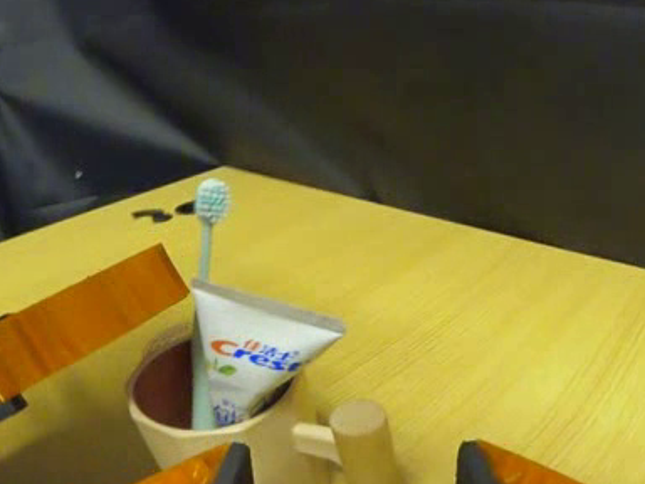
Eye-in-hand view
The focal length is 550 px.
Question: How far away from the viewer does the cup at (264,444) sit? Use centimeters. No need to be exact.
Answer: Its depth is about 20 cm.

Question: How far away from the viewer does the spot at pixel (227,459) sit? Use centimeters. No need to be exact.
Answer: Its depth is about 14 cm.

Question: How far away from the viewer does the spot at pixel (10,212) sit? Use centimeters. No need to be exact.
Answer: Its depth is about 101 cm.

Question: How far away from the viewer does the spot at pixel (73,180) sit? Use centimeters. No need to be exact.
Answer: Its depth is about 98 cm.

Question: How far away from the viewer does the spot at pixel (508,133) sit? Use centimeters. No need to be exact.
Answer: Its depth is about 43 cm.

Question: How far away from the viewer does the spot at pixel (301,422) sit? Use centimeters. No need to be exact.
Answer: Its depth is about 22 cm.

